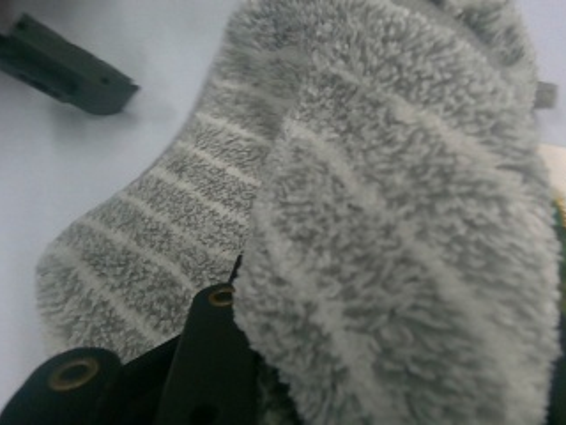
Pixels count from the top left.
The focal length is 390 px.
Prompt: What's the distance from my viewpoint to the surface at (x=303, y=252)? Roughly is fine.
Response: Roughly 7 cm from the viewpoint.

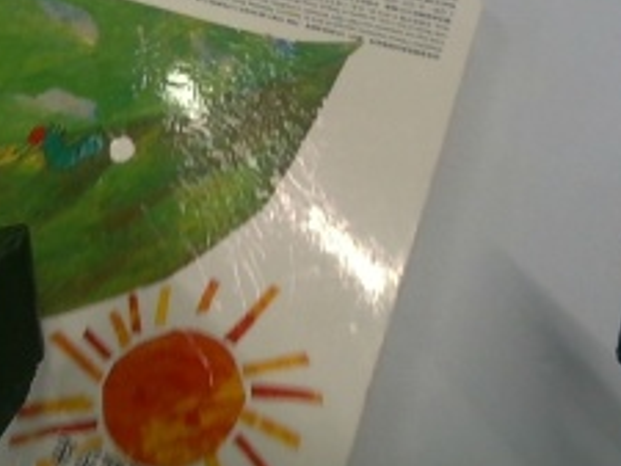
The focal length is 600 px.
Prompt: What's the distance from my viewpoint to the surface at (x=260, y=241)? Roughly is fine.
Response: Roughly 12 cm from the viewpoint.

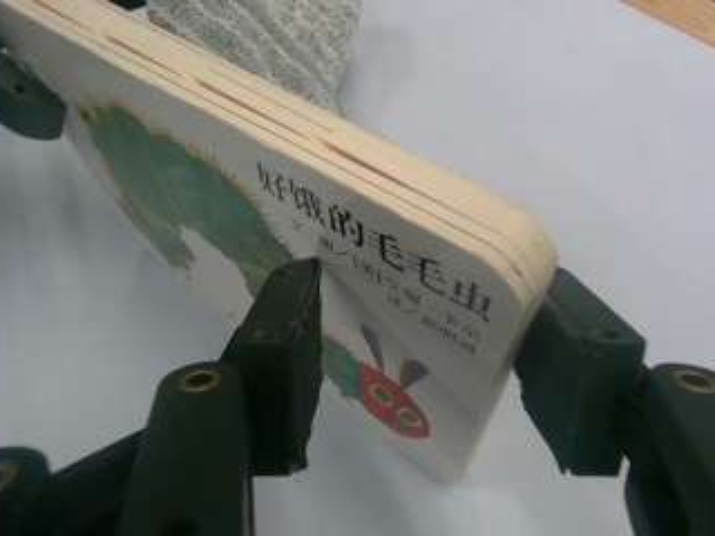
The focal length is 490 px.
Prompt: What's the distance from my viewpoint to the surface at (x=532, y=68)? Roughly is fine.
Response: Roughly 31 cm from the viewpoint.

